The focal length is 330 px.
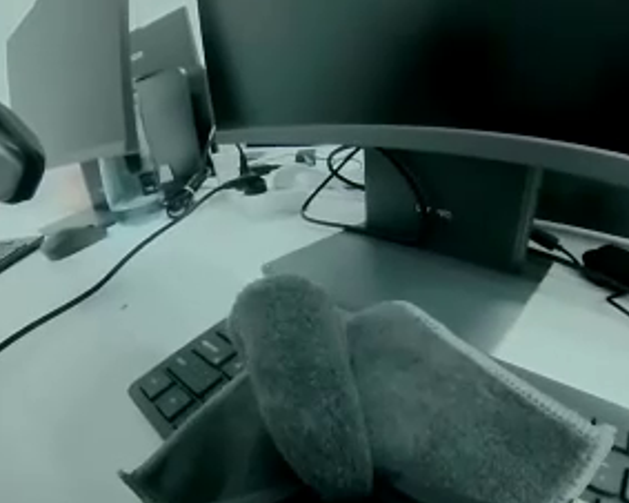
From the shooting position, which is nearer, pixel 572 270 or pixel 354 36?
pixel 354 36

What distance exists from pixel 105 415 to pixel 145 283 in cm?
18.0

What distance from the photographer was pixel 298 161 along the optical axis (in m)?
0.858

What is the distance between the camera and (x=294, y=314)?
0.103 meters

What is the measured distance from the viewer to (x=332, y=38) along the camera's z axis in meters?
0.252

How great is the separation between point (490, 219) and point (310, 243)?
18.1 centimetres

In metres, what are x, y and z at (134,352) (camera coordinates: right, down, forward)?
(-0.136, 0.071, 0.229)

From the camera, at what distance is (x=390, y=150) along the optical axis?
31.2 cm

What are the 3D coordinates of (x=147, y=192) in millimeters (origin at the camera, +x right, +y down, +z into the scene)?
(-274, -103, 540)

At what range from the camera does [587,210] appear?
340mm

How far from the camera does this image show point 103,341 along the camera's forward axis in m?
0.248

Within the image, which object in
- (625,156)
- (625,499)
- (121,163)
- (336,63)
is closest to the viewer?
(625,499)

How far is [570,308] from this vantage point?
0.220 metres

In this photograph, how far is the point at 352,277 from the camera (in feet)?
0.925

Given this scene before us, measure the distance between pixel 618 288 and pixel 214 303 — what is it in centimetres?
36.1

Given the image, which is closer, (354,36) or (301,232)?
(354,36)

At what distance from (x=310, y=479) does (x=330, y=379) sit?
3.1 cm

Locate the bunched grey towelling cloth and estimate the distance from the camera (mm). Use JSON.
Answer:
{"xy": [405, 383], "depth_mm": 96}
